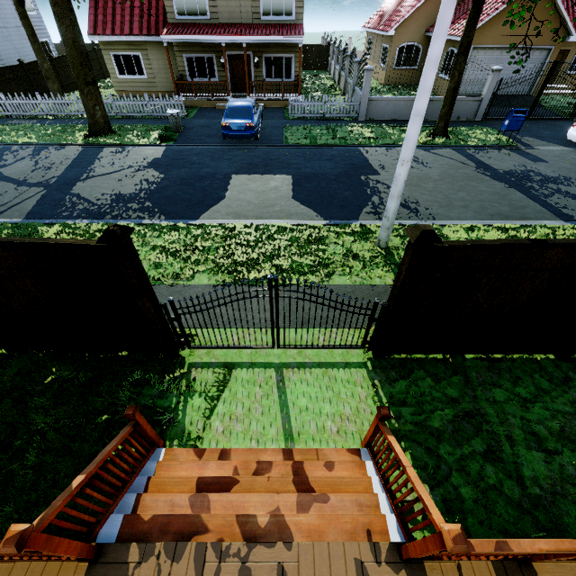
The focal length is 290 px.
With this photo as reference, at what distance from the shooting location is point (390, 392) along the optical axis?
4.66 m

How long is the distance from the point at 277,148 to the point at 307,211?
6178 mm

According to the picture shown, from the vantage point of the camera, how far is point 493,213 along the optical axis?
9.24 m

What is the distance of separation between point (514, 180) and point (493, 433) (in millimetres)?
10880

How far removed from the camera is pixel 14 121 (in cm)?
1623

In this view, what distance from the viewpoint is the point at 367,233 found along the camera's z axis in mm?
8234

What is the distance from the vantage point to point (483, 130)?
1517 centimetres

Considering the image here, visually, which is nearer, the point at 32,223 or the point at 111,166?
the point at 32,223

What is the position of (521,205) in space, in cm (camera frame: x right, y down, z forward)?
(780, -275, 962)

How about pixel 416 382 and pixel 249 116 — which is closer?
pixel 416 382

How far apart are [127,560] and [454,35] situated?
26.6 metres

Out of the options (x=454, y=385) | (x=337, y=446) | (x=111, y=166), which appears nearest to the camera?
(x=337, y=446)

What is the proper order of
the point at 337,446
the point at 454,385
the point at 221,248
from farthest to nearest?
the point at 221,248 > the point at 454,385 > the point at 337,446

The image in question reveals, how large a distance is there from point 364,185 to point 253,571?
35.1 feet

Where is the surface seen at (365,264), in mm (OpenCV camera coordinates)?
(1928, -591, 7133)

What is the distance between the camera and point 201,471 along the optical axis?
3574 millimetres

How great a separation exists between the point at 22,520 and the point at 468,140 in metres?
19.1

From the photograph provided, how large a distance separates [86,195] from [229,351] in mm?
8739

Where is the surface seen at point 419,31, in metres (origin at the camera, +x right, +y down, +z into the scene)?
(9.99, -19.41, 21.83)

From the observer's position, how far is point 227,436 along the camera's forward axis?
13.6ft

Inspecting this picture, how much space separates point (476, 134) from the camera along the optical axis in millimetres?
14648

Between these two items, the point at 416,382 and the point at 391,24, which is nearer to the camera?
the point at 416,382

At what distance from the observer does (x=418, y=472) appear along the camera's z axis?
12.5ft
